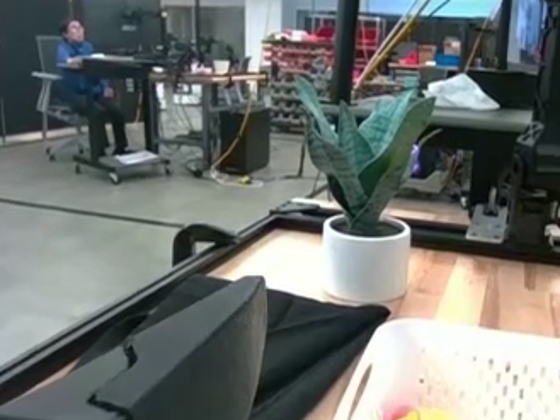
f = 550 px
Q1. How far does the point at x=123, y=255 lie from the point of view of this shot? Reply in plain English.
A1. It's roughly 313.9 cm from the lens.

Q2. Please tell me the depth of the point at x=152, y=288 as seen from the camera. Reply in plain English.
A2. That's 65.6 cm.

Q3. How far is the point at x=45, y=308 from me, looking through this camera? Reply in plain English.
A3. Roughly 259.7 cm.

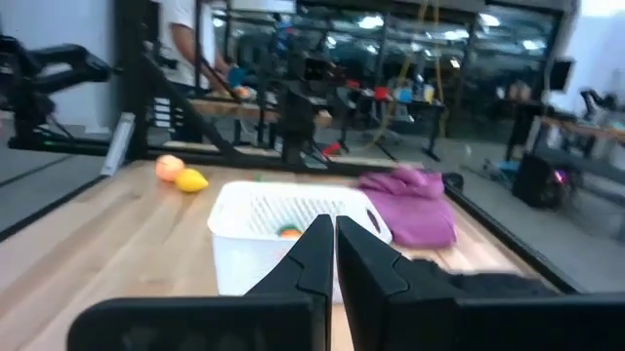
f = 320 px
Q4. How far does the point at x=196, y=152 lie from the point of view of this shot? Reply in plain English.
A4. It's roughly 79.2 cm from the lens.

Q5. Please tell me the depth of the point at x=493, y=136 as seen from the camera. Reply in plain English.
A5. That's 432.3 cm.

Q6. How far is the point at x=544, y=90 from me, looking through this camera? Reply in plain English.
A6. Roughly 364.5 cm.

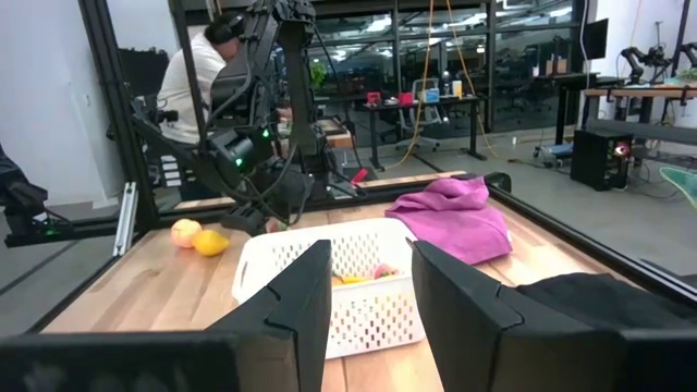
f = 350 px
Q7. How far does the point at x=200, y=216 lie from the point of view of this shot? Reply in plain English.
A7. It's roughly 76.3 cm from the lens.

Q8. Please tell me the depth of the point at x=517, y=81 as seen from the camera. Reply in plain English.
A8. That's 413.9 cm.

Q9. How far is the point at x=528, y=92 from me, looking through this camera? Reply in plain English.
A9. Roughly 427.5 cm.

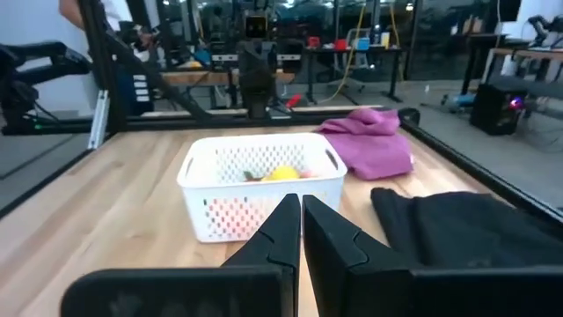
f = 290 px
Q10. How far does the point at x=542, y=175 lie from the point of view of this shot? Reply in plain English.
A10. It's roughly 225.3 cm from the lens.

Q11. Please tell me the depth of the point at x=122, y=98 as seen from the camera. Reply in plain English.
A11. That's 72.2 cm.

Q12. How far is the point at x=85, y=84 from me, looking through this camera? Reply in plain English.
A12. Roughly 338.4 cm.

